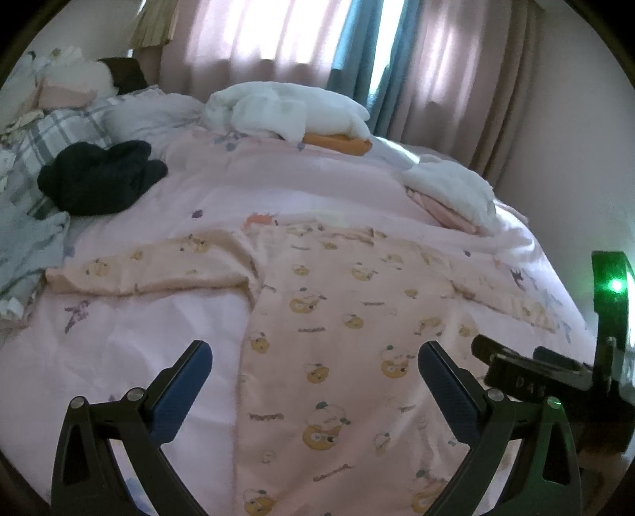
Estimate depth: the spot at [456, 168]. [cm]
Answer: 58.3cm
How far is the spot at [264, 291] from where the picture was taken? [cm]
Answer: 29.0cm
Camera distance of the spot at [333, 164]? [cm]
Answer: 58.1cm
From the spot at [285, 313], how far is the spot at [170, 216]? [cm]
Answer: 28.9cm
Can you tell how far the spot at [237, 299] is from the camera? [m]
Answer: 0.276m
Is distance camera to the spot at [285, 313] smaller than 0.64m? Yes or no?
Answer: Yes
